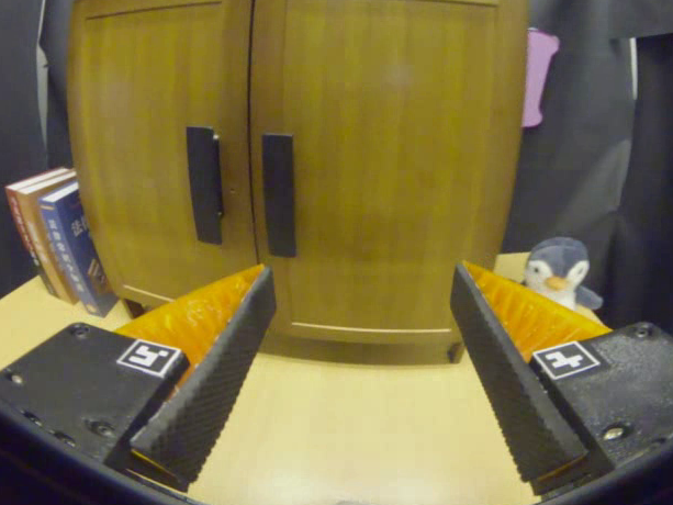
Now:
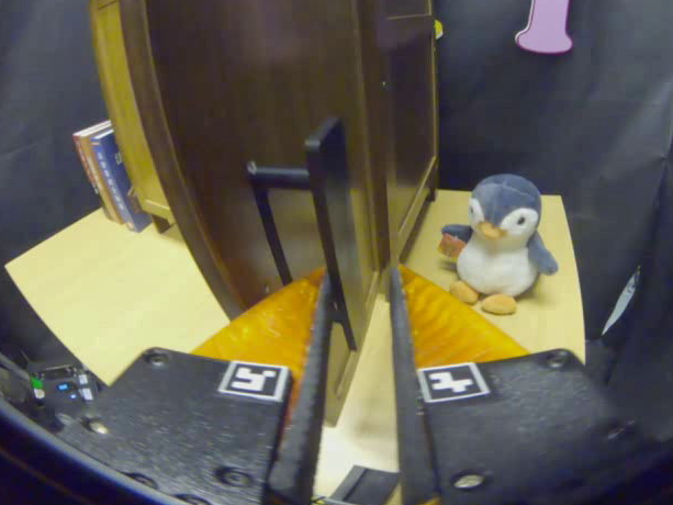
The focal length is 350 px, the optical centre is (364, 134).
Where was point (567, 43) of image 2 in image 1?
[538, 118]
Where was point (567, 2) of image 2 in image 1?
[543, 81]
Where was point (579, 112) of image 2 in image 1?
[543, 177]
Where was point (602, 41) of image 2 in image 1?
[564, 115]
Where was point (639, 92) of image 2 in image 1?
[592, 157]
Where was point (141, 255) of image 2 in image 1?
hidden
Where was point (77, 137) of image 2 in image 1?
[13, 192]
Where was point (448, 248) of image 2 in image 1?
hidden
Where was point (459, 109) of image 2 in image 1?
hidden
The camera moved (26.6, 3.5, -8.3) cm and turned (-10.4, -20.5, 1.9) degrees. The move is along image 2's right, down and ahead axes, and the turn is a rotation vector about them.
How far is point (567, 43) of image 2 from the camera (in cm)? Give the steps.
Match in image 1: (538, 118)
Lens distortion: too large to triangulate
Estimated depth ≈ 72.1 cm
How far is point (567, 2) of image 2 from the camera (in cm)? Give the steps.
Match in image 1: (543, 81)
Lens distortion: too large to triangulate
Estimated depth ≈ 68.2 cm
